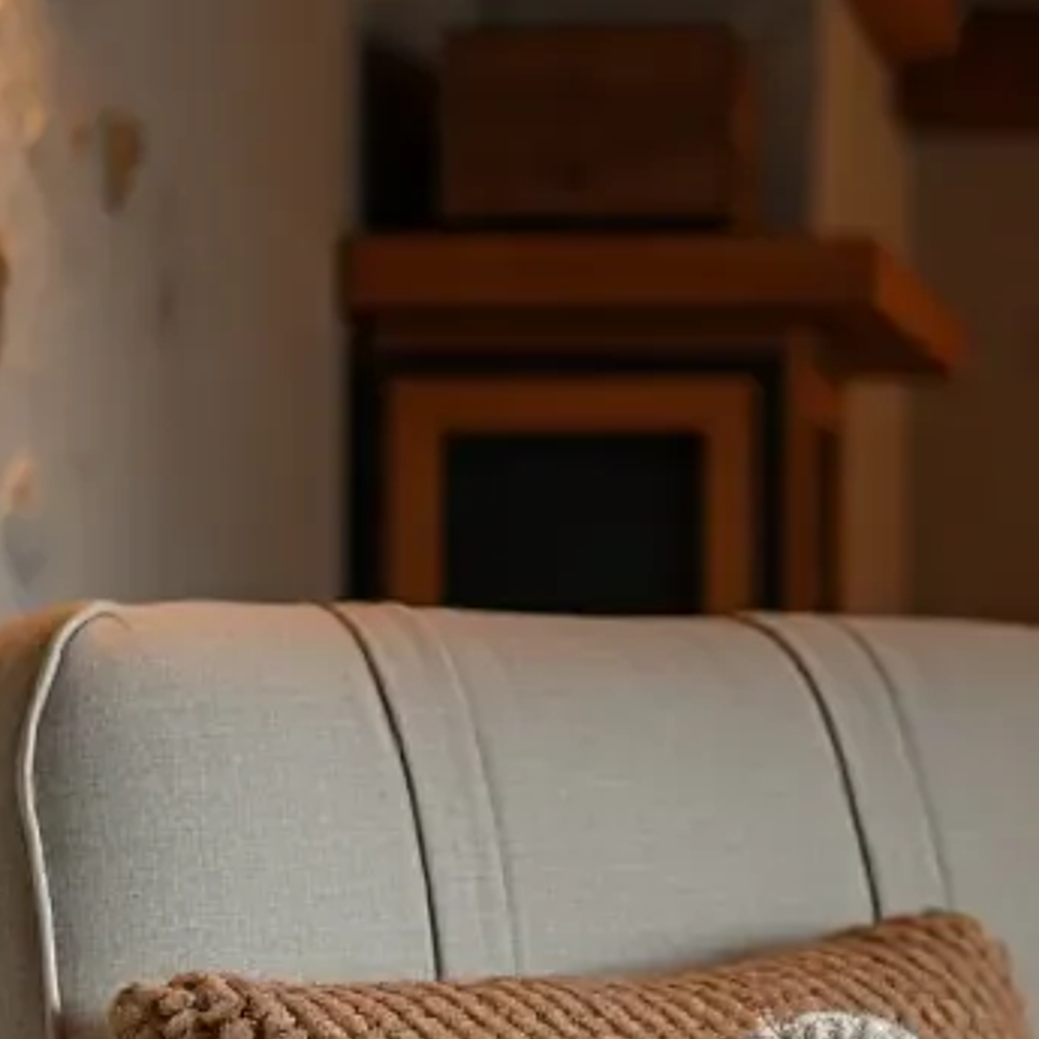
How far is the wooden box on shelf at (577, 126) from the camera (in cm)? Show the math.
Edges: (437, 126), (753, 126)
Actual size ~ 26.6 cm
Size in pixels = 753 - 437 = 316 px
Focal length ~ 4640 px
Depth = focal length * actual size / size in pixels = 4640 * 26.6 / 316 = 390.6 cm
